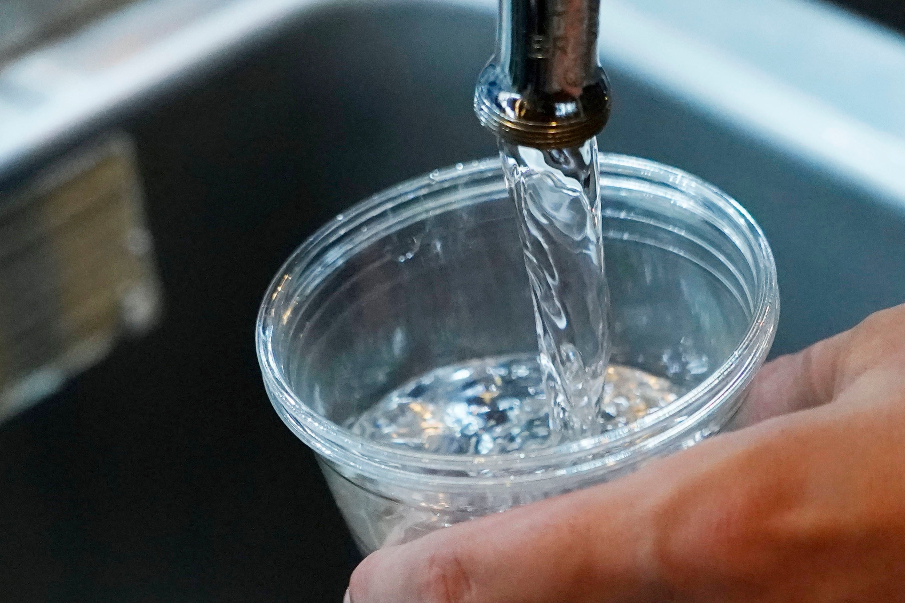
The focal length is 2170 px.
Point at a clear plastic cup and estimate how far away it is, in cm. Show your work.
Position in the image: (482, 308)
Edges: (264, 379), (775, 274)
Size in pixels = √((775 − 264)² + (379 − 274)²) = 522 px
Actual size ≈ 12.2 cm
Depth = focal length × actual size / size in pixels = 2170 × 12.2 / 522 = 50.7 cm
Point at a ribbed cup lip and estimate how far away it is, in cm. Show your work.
Position in the image: (514, 462)
Edges: (259, 357), (774, 300)
Size in pixels = √((774 − 259)² + (357 − 300)²) = 518 px
Actual size ≈ 10.8 cm
Depth = focal length × actual size / size in pixels = 2170 × 10.8 / 518 = 45.2 cm
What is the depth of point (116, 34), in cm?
62.1
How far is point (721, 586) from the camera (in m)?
0.399
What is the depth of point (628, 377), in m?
0.529
